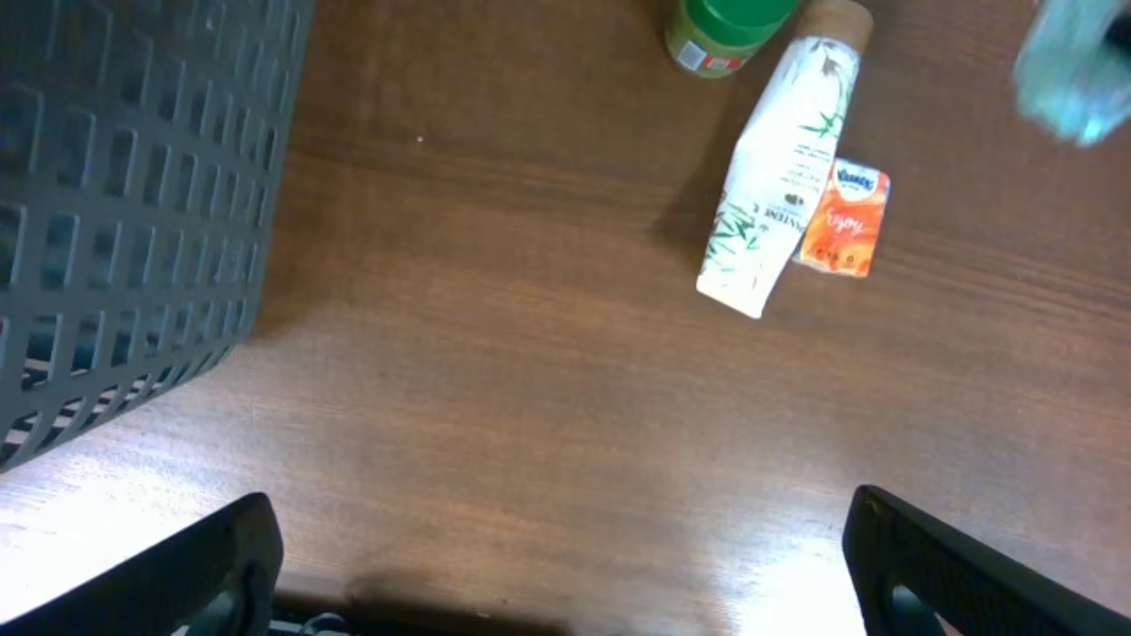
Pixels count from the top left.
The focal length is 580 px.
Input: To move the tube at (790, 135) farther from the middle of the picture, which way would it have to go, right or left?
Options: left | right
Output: right
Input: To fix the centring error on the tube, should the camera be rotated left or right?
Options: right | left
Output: right
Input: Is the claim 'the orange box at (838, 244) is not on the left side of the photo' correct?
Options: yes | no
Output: yes
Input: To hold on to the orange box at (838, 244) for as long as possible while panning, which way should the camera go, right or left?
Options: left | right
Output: right
